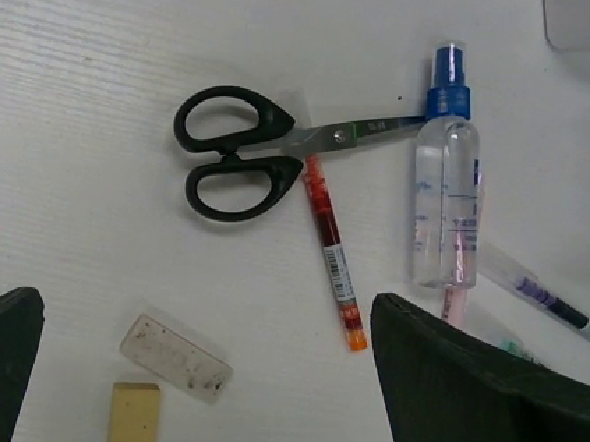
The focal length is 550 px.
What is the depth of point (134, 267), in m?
0.27
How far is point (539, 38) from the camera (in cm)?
32.3
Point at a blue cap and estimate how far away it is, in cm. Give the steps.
Position in the image: (449, 96)
Endpoints: (448, 45), (448, 115)
Apparent size = 115 − 45 = 70 px
Actual size ≈ 3.8 cm
Depth = focal length × actual size / apparent size = 550 × 3.8 / 70 = 29.9 cm
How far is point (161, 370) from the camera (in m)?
0.26
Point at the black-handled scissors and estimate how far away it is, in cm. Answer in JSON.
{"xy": [274, 131], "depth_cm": 26.6}
